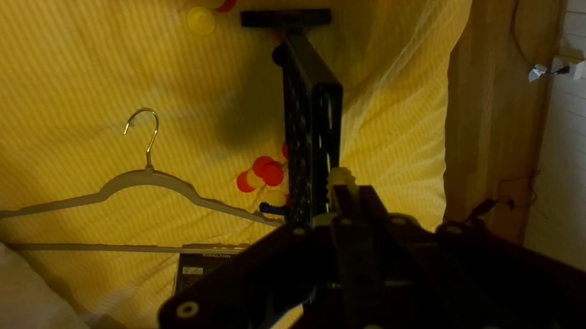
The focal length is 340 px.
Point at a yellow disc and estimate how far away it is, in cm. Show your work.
Position in the image: (200, 16)
Edge pixels: (187, 21), (215, 21)
Size in pixels = 215 − 187 = 28 px
Physical size ≈ 2.9 cm
Distance from the camera = focal length × physical size ÷ size in pixels = 340 × 2.9 ÷ 28 = 35.2 cm
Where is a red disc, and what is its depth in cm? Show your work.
Position in the image: (271, 170)
Edge pixels: (268, 164), (276, 185)
Size in pixels = √((276 − 268)² + (185 − 164)²) = 22 px
Physical size ≈ 3.2 cm
Distance from the camera = focal length × physical size ÷ size in pixels = 340 × 3.2 ÷ 22 = 49.5 cm
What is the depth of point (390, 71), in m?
0.393
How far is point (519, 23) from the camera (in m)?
1.299
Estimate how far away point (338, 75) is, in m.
0.398
